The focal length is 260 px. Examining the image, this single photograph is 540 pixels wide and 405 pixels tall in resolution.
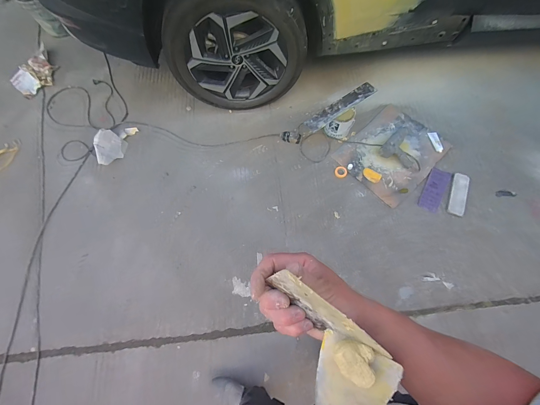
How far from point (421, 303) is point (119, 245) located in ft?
4.896

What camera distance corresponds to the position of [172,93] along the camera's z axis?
1.685 metres

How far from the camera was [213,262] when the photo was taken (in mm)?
1306

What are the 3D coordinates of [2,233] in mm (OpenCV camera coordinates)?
(-1492, 173, 1442)

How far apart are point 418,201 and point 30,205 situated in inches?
85.75

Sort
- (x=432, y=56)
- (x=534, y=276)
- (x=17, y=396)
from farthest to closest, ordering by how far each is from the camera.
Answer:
(x=432, y=56)
(x=534, y=276)
(x=17, y=396)

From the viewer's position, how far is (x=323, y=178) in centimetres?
144.3

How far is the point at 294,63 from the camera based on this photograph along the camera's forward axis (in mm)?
1350

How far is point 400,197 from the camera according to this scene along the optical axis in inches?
54.60

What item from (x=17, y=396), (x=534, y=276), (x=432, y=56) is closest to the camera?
(x=17, y=396)

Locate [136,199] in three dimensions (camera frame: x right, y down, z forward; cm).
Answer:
(-72.6, -1.8, 141.0)

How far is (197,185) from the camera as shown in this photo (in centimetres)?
146.2

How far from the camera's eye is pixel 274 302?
268 mm

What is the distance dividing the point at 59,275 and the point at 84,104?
1068mm

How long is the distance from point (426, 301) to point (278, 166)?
98.9cm

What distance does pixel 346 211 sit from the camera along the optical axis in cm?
138.4

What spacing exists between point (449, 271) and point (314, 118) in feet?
3.385

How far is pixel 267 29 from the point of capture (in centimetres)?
118.0

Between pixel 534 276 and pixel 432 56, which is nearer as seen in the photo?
pixel 534 276

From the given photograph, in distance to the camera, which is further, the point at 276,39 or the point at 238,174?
the point at 238,174

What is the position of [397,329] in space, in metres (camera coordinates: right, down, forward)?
(0.135, 0.134, 0.273)

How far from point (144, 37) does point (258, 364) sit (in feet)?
5.095
